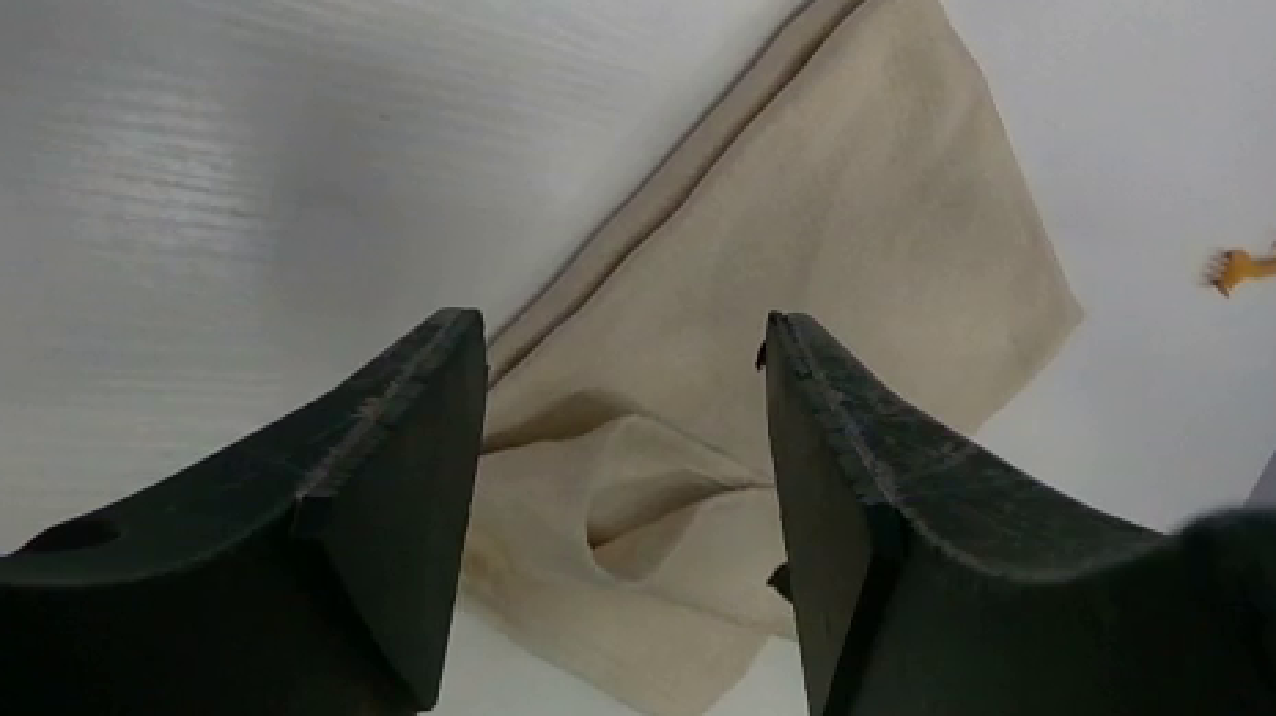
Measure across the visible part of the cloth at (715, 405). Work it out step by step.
Real span ≈ 23.9 cm
Endpoints: (505, 630), (995, 109)
Span in pixels = √((995 - 505)² + (630 - 109)²) = 715 px
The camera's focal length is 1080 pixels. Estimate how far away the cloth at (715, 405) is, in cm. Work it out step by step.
Distance = focal length · real span / span in pixels = 1080 · 23.9 / 715 = 36.1 cm
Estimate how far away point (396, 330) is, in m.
0.268
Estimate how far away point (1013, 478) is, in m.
0.087
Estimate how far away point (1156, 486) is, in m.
0.683
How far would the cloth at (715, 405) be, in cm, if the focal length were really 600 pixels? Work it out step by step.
Distance = focal length · real span / span in pixels = 600 · 23.9 / 715 = 20.1 cm
